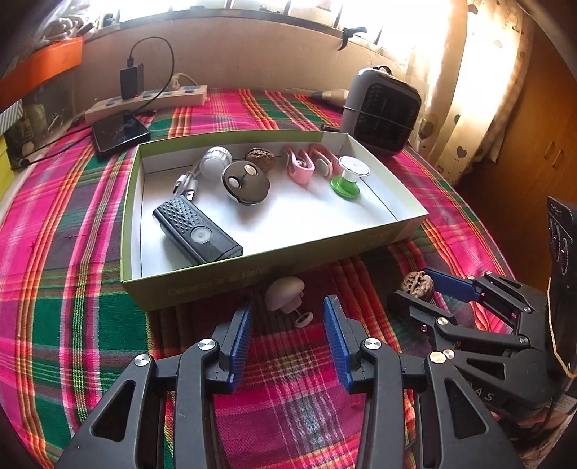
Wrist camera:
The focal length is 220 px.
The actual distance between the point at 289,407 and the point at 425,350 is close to 11.0 cm.
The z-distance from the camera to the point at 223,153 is 17.9 cm.
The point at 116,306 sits 10.6 cm from the camera.
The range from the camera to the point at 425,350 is 13.2 cm.
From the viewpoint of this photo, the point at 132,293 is 9.1 cm away.
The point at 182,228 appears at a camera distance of 12.4 cm.
